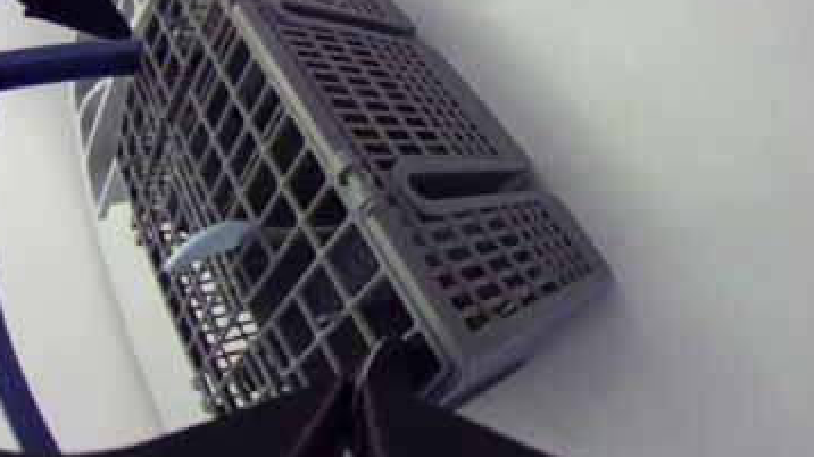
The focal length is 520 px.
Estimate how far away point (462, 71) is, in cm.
24.4
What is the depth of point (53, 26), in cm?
100.3
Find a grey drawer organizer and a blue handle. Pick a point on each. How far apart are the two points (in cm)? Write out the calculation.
Grey drawer organizer: at (310, 130), depth ~ 14.8 cm
Blue handle: at (98, 60), depth ~ 22.3 cm
Difference in the image plane ~ 13.4 cm
Depth difference = 22.3 - 14.8 = 7.5 cm
Total distance = sqrt(difference in the image plane**2 + depth difference**2) = sqrt(13.4**2 + 7.5**2) = 15.4 cm
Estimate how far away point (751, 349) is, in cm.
16.1
